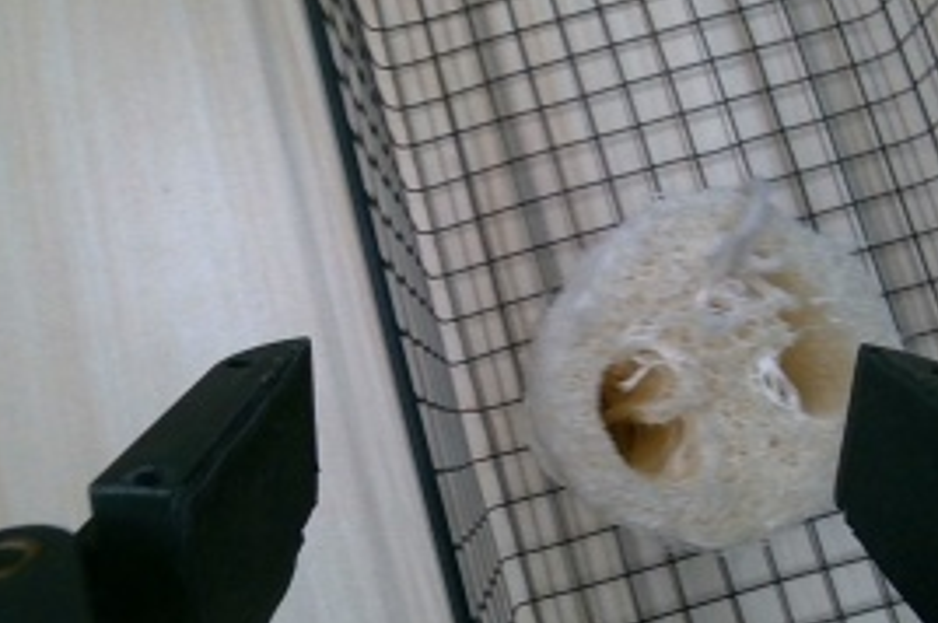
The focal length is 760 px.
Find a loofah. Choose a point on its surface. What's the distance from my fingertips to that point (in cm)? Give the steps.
Where the fingertips would meet: at (563, 373), depth ≈ 11.2 cm
Loofah: at (719, 309), depth ≈ 12.9 cm
Ahead = object depth - fingertip depth = 12.9 - 11.2 = 1.7 cm
Right of the fingertips ≈ 2.8 cm
Down from the fingertips ≈ -1.0 cm
Straight-line distance = √(ahead² + right² + down²) = √(1.7² + 2.8² + (-1.0)²) = 3.4 cm
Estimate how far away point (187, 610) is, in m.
0.066
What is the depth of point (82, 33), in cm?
23.6
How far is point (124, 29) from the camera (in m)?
0.236
